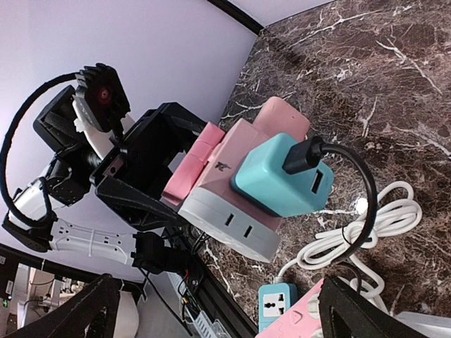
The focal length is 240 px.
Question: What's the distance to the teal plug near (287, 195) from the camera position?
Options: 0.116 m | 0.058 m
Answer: 0.116 m

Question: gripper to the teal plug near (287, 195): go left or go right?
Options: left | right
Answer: right

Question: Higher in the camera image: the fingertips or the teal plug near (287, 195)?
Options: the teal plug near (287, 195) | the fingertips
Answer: the teal plug near (287, 195)

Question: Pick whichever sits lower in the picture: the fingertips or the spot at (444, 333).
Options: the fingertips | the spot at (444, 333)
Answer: the spot at (444, 333)

